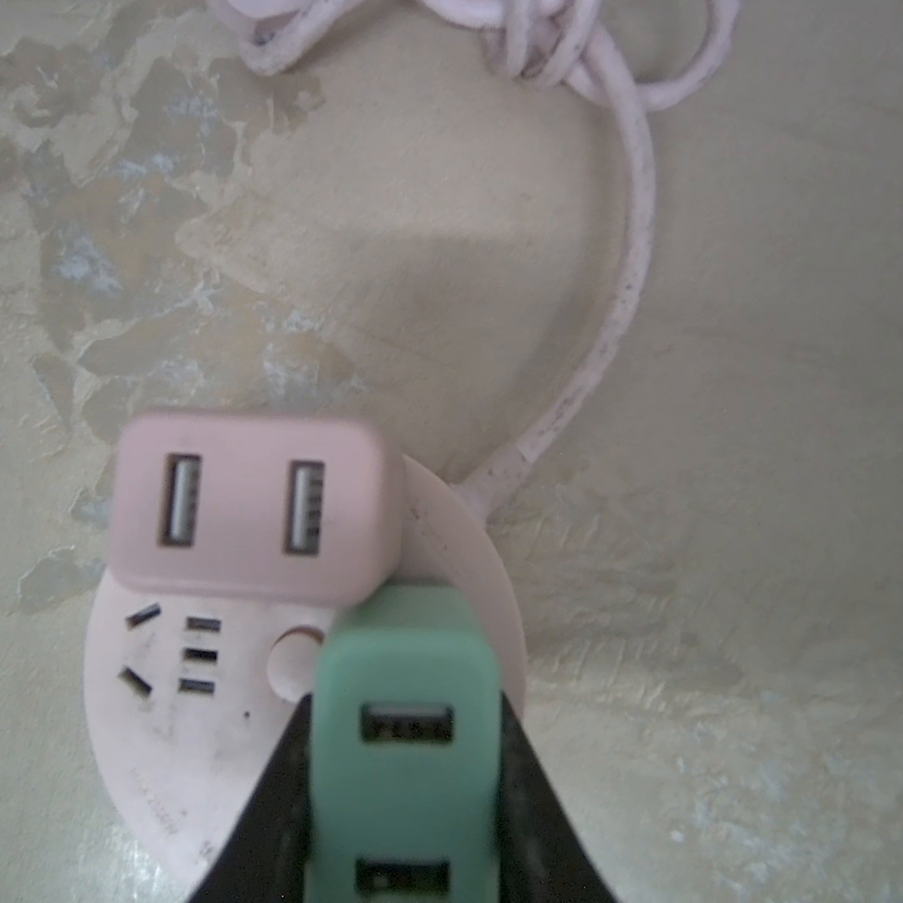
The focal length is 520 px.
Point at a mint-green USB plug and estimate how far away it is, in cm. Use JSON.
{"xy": [405, 716], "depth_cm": 7.1}
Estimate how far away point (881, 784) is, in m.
0.131
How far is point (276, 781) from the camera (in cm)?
7.2
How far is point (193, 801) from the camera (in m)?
0.115
